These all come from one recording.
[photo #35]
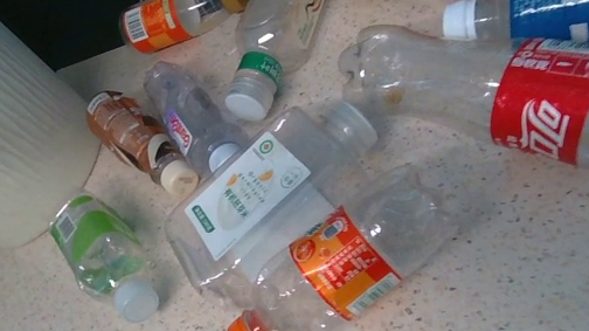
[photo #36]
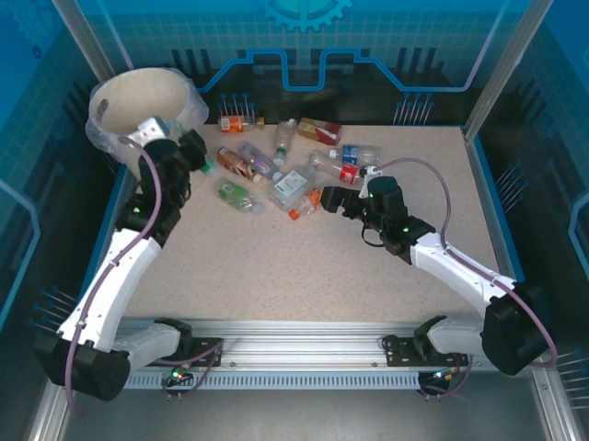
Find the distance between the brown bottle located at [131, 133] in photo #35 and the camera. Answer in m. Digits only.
0.443
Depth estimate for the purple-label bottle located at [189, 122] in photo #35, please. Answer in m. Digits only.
0.393
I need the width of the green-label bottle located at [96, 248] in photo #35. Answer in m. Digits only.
0.061
